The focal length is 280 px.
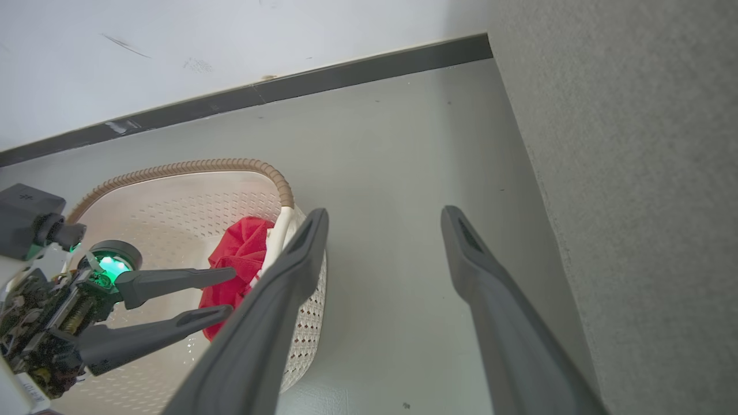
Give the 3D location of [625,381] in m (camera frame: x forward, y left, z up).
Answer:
(0.146, -0.134, -0.091)

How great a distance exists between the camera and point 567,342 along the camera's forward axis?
0.275 meters

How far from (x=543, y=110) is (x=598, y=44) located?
7.0 centimetres

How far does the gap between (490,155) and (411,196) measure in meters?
0.119

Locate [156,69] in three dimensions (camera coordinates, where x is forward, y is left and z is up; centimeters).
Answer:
(47.0, 35.4, 23.1)

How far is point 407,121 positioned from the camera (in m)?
0.441

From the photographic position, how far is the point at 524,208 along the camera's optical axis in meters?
0.342

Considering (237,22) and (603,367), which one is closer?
(603,367)

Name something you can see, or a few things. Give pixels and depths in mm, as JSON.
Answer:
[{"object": "basket", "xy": [173, 168], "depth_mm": 293}, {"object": "seat", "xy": [634, 144], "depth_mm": 122}]

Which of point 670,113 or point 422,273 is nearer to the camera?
point 670,113

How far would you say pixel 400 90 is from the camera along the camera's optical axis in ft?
1.549

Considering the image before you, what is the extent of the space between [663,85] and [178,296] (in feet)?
1.658

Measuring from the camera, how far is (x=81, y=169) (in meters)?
0.604

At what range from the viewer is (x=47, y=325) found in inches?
7.12

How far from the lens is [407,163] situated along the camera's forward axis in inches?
16.13

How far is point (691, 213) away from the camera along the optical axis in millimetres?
98

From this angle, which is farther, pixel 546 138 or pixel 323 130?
pixel 323 130

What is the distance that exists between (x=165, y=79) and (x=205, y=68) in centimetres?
8.5
